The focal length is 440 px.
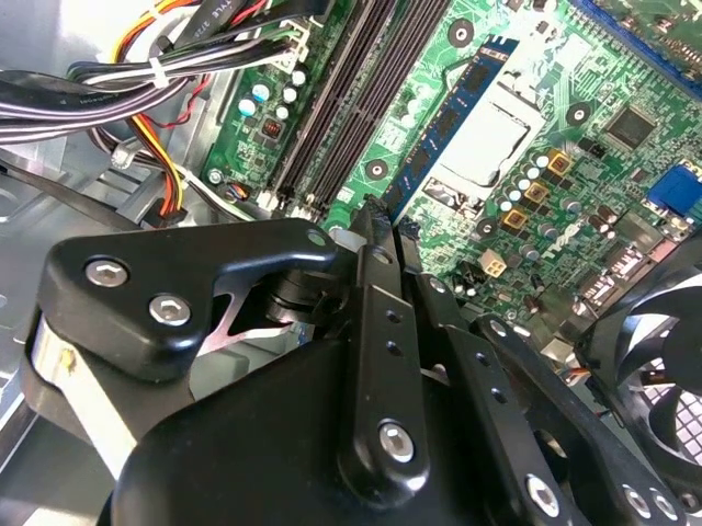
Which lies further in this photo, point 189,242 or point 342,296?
point 342,296

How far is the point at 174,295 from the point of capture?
2.94 inches

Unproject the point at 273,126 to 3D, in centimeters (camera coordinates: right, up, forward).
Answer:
(-3.6, 6.4, 20.9)

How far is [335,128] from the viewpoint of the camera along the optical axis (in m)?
0.21

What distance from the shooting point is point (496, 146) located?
219mm

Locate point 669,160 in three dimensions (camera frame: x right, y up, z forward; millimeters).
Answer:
(173, 54, 232)

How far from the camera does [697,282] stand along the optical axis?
0.20 meters

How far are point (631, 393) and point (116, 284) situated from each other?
22.3 centimetres

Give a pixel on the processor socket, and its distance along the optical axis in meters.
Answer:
(494,130), 0.215 meters

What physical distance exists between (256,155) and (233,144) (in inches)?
0.49

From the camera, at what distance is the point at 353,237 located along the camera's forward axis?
138 mm

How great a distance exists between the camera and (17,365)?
110 millimetres

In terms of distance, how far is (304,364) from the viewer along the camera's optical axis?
7.9 cm

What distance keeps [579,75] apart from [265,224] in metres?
0.18

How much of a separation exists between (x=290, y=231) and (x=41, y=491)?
15.7 cm

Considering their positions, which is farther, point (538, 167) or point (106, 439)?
point (538, 167)

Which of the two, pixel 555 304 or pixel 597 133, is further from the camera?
pixel 555 304

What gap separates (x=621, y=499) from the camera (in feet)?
0.25
